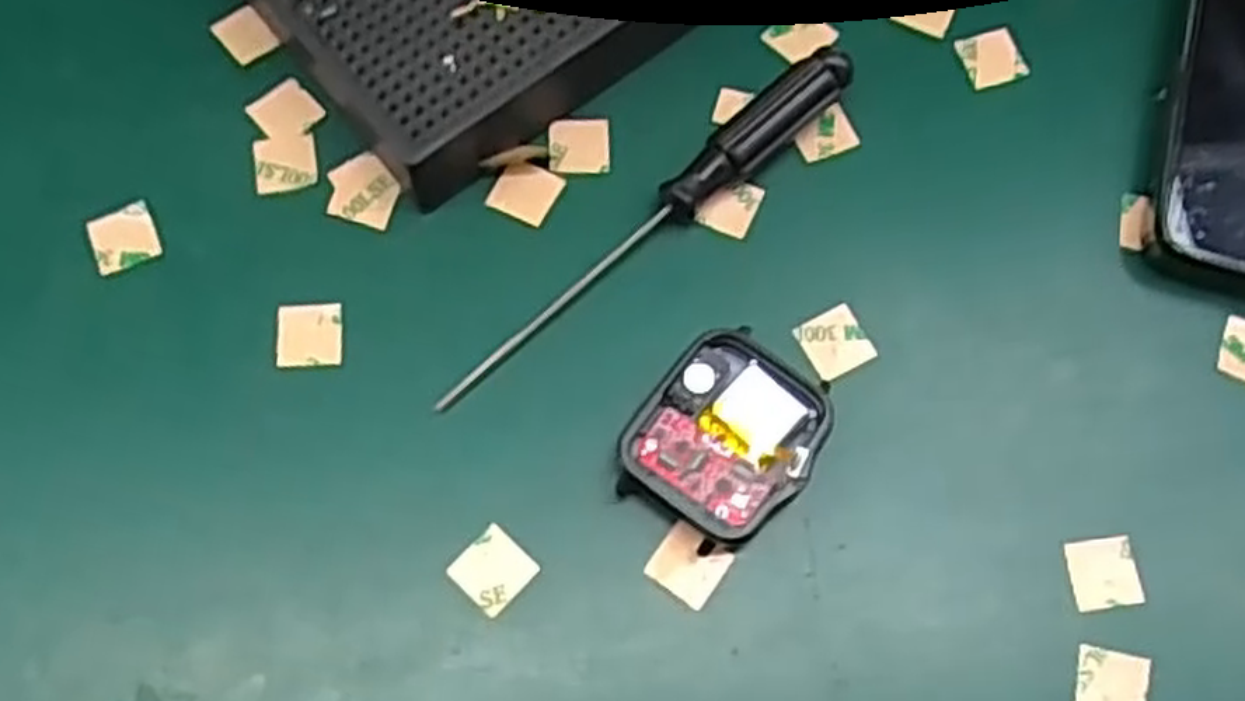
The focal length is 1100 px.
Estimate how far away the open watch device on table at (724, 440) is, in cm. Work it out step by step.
Opposite edges: (748, 331), (620, 497)
Real size across the view ≈ 4.8 cm
Size in pixels = √((748 − 620)² + (497 − 331)²) = 210 px
Depth = focal length × real size ÷ size in pixels = 1100 × 4.8 ÷ 210 = 25.1 cm
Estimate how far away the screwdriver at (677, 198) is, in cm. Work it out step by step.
Opposite edges: (441, 412), (834, 46)
Real size across the view ≈ 13.1 cm
Size in pixels = √((834 − 441)² + (412 − 46)²) = 537 px
Depth = focal length × real size ÷ size in pixels = 1100 × 13.1 ÷ 537 = 26.8 cm
